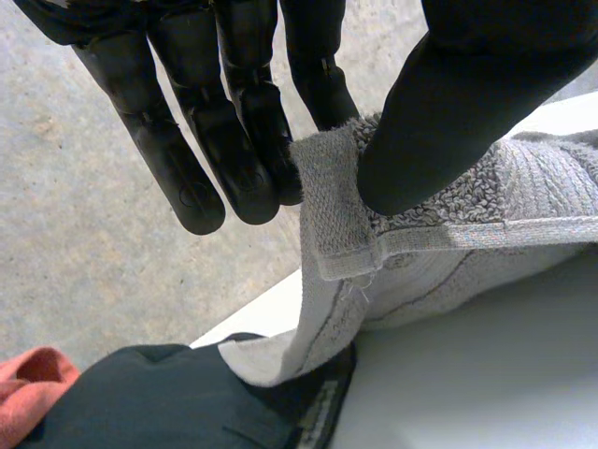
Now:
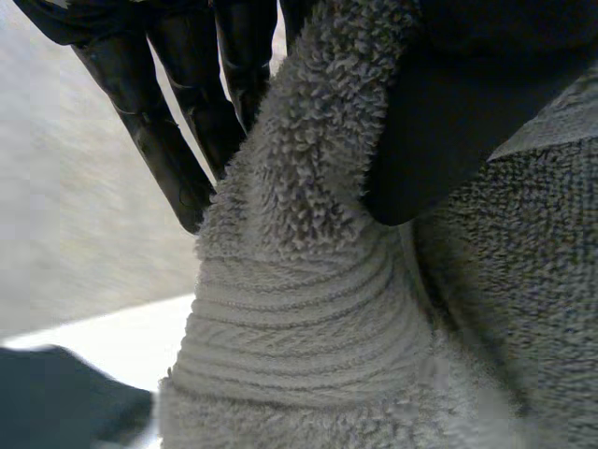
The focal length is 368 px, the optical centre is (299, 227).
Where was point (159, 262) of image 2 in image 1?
[278, 244]
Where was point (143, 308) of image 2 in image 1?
[282, 287]
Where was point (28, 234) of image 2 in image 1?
[172, 260]
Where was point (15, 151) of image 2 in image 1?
[135, 196]
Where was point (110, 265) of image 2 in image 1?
[241, 261]
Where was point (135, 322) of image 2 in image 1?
[286, 298]
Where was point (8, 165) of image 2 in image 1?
[135, 210]
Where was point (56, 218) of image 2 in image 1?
[186, 239]
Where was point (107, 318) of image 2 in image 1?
[259, 305]
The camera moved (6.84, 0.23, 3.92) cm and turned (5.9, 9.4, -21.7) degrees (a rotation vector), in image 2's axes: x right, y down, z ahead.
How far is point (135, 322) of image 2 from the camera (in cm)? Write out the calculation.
Same point in image 1: (286, 298)
Lens distortion: small
Corrected for the turn = (286, 298) rotated by (-5.9, -9.4, 21.7) degrees = (191, 318)
Disparity in x = 191 − 135 = 56 px
Pixels from centre = 191 − 299 = -108 px
Depth = (focal length × move right − pixels from centre × move ahead) ÷ disparity = (368 × 6.84 − (-108) × 3.92) ÷ 56 = (2517.12 − (-423.36)) ÷ 56 = 2940.48 ÷ 56 = 52.5 cm
